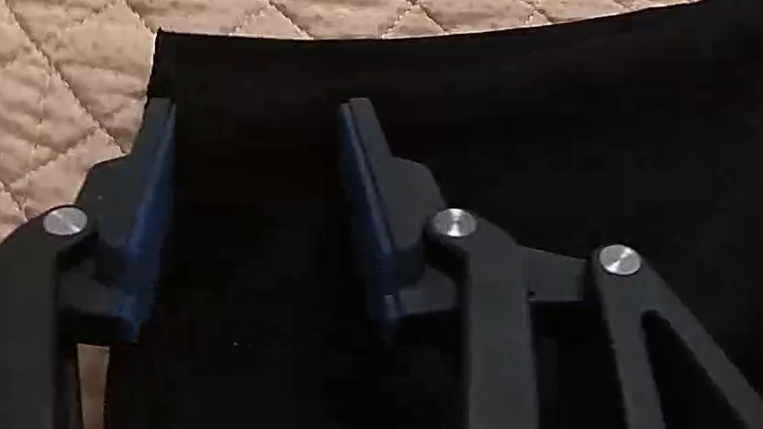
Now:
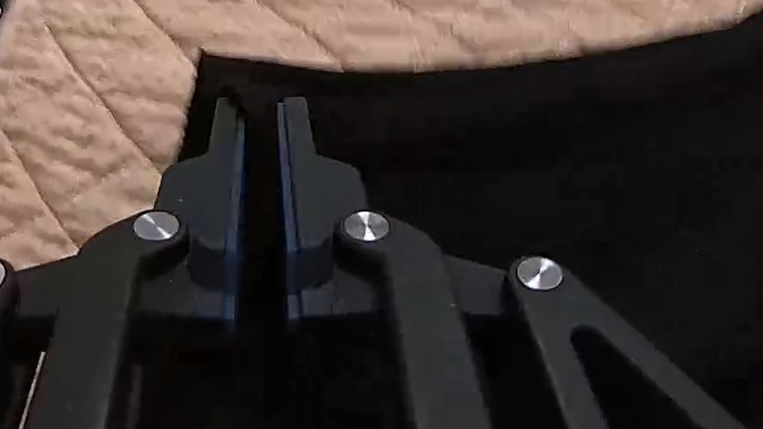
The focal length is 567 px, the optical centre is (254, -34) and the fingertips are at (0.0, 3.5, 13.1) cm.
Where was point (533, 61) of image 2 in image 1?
[502, 32]
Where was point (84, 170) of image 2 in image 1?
[41, 145]
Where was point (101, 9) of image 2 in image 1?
out of view
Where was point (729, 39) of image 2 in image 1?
[701, 19]
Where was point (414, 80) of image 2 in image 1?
[381, 51]
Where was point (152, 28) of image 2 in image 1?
out of view
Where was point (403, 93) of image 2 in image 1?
[370, 64]
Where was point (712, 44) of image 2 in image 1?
[682, 24]
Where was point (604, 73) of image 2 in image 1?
[575, 48]
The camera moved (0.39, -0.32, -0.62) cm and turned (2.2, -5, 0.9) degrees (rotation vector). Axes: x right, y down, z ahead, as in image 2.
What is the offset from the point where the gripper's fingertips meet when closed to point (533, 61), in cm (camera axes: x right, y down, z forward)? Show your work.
Same point in image 1: (502, 32)
Lens distortion: too large to triangulate
Estimated depth ≈ 15.3 cm
Right of the camera ≈ 8.3 cm
Down from the camera ≈ 2.8 cm
From the fingertips = (right, down, depth) − fingertips = (8.3, 2.8, 15.3) − (0.0, 3.5, 13.1) = (8.3, -0.7, 2.2) cm
If I closed now, would that point be between the fingertips? no
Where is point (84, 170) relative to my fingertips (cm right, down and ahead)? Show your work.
Same point in image 1: (41, 145)
Lens distortion: too large to triangulate
Estimated depth ≈ 13.7 cm
Right of the camera ≈ -4.4 cm
Down from the camera ≈ 5.3 cm
From the fingertips = (right, down, depth) − fingertips = (-4.4, 5.3, 13.7) − (0.0, 3.5, 13.1) = (-4.4, 1.8, 0.6) cm
If I closed now, would that point be between the fingertips? no
